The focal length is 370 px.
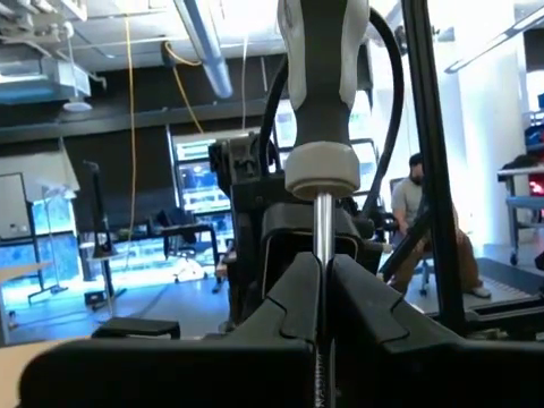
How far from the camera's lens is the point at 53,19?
3.484 metres

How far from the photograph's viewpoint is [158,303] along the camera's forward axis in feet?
12.167

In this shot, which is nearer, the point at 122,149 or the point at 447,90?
the point at 447,90

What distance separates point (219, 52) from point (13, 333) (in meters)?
3.270

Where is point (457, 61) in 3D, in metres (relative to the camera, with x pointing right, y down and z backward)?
(1.990, -1.526, -3.839)

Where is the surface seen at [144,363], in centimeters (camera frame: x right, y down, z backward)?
(-1.2, 1.5, -3.6)

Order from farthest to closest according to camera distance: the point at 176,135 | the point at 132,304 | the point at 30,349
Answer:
the point at 176,135 > the point at 132,304 > the point at 30,349

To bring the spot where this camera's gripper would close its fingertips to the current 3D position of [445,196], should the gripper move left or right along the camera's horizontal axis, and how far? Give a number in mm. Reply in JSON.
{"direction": "right", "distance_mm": 293}

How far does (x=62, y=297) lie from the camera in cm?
423.8

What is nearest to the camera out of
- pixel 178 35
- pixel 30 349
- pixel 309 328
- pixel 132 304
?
pixel 309 328

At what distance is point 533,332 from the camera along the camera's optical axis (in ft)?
2.059

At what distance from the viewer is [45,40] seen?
361.1 centimetres

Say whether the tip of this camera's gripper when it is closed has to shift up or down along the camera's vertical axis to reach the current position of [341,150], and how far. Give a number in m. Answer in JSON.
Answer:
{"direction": "up", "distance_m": 0.035}

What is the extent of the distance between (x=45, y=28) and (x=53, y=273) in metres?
2.555

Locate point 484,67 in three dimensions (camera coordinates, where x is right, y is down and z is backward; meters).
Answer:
(2.264, -1.455, -3.792)

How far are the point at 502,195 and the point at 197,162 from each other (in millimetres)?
3458

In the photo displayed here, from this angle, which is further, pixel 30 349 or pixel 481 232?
pixel 481 232

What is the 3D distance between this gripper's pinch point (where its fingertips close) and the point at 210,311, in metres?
3.348

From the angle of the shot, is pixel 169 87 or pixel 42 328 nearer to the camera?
pixel 42 328

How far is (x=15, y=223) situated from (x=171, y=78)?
95.89 inches

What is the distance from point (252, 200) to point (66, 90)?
4.938 metres

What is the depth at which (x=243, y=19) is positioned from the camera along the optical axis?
149.16 inches

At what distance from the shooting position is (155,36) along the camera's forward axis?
4184 mm

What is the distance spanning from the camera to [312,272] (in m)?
0.089

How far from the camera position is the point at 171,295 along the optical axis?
394.3 cm

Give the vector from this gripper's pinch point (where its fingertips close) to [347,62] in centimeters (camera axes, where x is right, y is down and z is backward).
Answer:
(0.8, -6.3, -0.1)

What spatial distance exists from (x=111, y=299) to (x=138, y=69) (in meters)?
2.820
